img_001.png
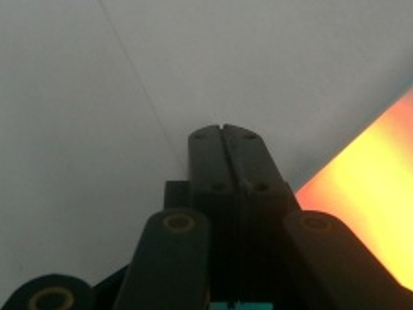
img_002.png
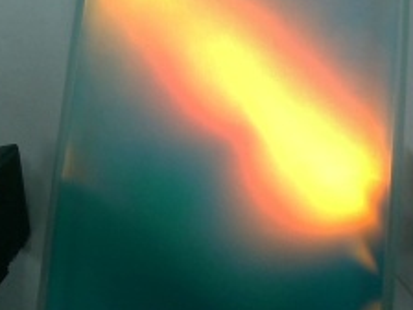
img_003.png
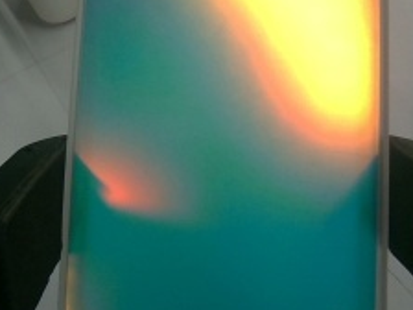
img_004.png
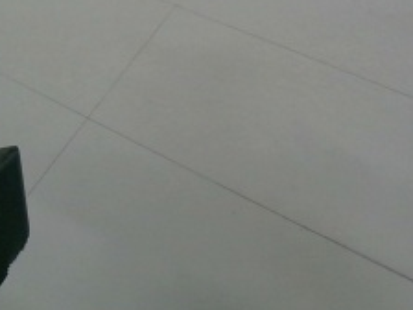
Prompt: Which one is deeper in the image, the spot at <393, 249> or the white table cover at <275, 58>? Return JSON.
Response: {"value": "white table cover at <275, 58>"}

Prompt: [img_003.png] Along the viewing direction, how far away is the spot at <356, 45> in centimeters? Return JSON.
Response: {"value_cm": 8.5}

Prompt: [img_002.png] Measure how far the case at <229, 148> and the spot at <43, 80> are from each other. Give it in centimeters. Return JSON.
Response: {"value_cm": 4.9}

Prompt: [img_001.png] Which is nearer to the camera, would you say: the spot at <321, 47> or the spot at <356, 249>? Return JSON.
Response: {"value": "spot at <356, 249>"}

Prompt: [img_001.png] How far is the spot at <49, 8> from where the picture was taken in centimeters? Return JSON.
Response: {"value_cm": 13.1}

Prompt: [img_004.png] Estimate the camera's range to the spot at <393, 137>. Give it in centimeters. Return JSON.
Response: {"value_cm": 20.8}

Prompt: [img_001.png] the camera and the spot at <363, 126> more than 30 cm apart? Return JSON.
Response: {"value": false}

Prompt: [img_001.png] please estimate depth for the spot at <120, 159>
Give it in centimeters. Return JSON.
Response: {"value_cm": 12.0}

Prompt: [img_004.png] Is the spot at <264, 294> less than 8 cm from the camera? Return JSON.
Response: {"value": false}

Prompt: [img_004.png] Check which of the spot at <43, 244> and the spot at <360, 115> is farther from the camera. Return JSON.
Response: {"value": "spot at <360, 115>"}

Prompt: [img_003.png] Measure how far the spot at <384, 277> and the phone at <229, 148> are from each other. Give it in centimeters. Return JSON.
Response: {"value_cm": 4.1}

